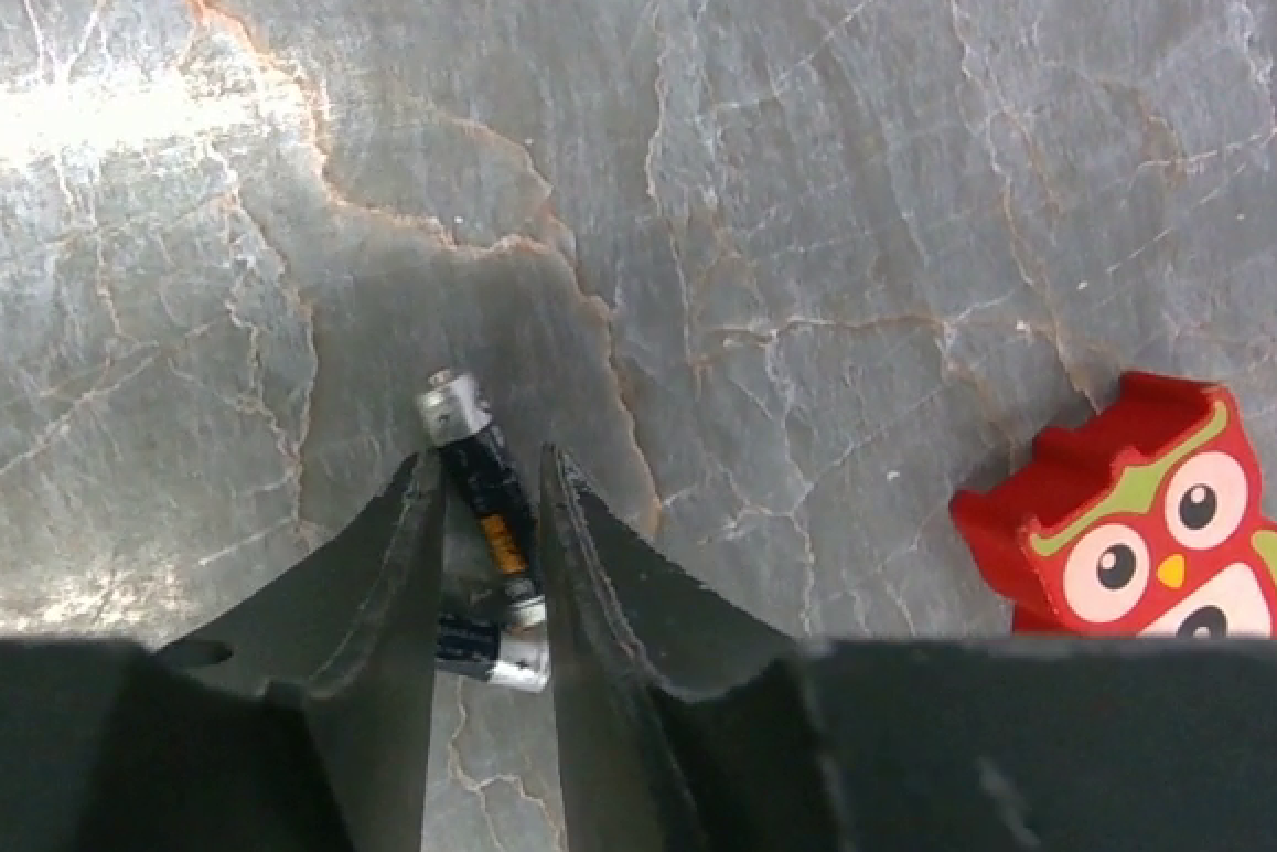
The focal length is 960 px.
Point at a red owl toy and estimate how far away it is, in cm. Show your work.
Location: (1145, 519)
Edge pixels: (1012, 609), (1263, 479)
Apparent size = sqrt((1263 - 1012)^2 + (609 - 479)^2) = 283 px
Actual size: about 4.9 cm
Distance from the camera = focal length * actual size / apparent size = 960 * 4.9 / 283 = 16.6 cm
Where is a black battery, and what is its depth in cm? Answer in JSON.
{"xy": [481, 491], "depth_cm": 15.1}
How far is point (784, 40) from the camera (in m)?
0.159
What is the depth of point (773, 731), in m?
0.035
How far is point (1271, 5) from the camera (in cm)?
17.9
